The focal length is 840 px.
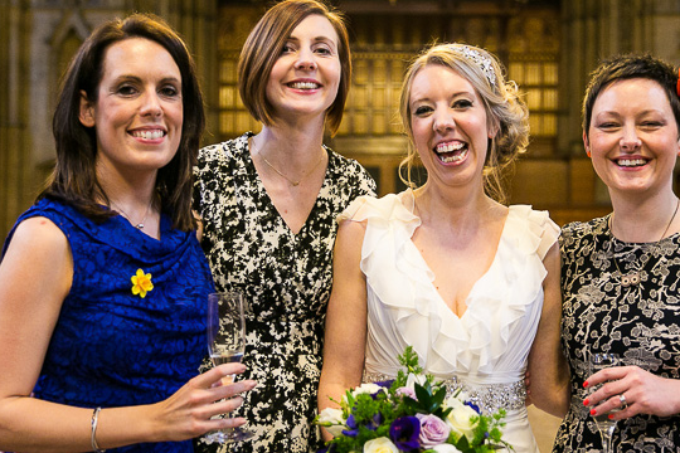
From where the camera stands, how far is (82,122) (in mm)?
2034

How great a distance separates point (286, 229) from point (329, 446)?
2.68 ft

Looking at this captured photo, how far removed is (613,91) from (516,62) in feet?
57.5

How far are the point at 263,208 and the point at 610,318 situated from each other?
104cm

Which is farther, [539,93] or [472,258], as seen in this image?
[539,93]

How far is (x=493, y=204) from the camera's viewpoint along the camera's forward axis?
8.36ft

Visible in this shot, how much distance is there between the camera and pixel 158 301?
198 cm

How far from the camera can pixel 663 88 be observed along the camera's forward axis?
2228 millimetres

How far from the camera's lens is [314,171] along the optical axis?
2629 millimetres

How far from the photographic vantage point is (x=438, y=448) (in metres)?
1.65

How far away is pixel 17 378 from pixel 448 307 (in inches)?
44.1

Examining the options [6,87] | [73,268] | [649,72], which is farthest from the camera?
[6,87]

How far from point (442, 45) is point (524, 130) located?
0.37m

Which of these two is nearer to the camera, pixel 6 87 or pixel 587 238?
pixel 587 238

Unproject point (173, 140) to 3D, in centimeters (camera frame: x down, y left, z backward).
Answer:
(-21, 40, -205)

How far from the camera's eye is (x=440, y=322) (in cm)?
231

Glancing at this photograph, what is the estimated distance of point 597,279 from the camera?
90.2 inches

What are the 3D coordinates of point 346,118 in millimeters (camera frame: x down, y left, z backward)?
(-2504, -167, -19518)

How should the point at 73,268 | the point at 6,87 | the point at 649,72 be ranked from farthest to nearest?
1. the point at 6,87
2. the point at 649,72
3. the point at 73,268

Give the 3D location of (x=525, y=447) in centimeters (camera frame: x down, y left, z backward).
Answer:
(61, -52, -233)

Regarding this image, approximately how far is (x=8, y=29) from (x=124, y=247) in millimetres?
18180

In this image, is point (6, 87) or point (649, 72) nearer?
point (649, 72)

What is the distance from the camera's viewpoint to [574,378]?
2.29 meters
